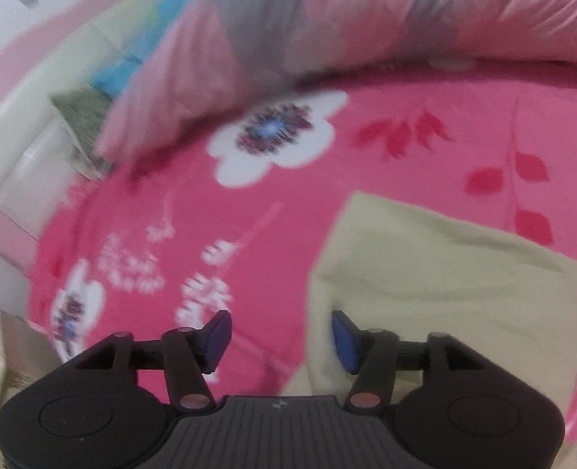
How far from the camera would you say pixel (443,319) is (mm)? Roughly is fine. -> 178 mm
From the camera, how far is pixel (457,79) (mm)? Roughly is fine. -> 372 mm
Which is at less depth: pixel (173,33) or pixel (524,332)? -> Pixel (524,332)
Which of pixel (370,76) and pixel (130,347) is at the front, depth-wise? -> Pixel (130,347)
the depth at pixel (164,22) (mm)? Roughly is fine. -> 419 mm
